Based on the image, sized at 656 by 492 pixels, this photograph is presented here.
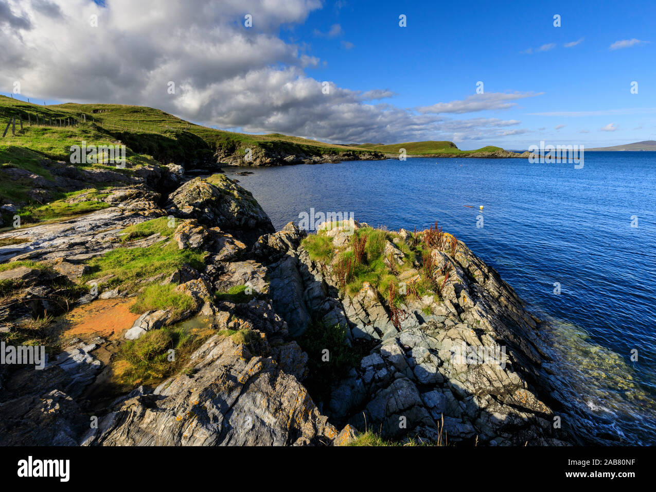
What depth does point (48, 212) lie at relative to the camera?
71.5ft

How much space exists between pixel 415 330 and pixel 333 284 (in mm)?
7040

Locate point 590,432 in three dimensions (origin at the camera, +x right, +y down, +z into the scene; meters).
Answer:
(13.78, 9.79, 13.48)

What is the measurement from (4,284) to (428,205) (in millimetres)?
65000

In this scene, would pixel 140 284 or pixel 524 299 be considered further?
pixel 524 299

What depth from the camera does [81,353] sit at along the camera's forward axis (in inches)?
337

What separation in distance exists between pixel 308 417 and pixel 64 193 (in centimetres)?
3440

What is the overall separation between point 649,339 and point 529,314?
8036 mm

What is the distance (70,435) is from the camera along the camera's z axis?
6.06m

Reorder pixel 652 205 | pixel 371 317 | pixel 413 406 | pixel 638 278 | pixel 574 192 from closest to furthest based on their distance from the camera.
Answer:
1. pixel 413 406
2. pixel 371 317
3. pixel 638 278
4. pixel 652 205
5. pixel 574 192

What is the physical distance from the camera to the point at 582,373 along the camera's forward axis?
1722cm

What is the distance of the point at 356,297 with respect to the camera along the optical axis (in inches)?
725

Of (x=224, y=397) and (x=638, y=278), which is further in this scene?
(x=638, y=278)

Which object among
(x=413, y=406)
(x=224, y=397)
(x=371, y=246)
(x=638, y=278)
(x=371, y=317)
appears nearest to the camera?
(x=224, y=397)

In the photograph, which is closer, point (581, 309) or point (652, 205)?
point (581, 309)

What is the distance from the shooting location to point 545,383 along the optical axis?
50.5 ft

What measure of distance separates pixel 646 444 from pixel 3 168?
53.7m

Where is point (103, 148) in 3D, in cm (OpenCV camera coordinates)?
(-3675, -1585, 4149)

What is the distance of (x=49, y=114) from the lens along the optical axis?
72.4 m

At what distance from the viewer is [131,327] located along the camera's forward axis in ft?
32.9

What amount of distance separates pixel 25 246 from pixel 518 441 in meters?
28.3

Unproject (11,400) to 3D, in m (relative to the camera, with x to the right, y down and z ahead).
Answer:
(-8.33, 4.07, 6.65)

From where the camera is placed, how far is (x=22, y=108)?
68.7m
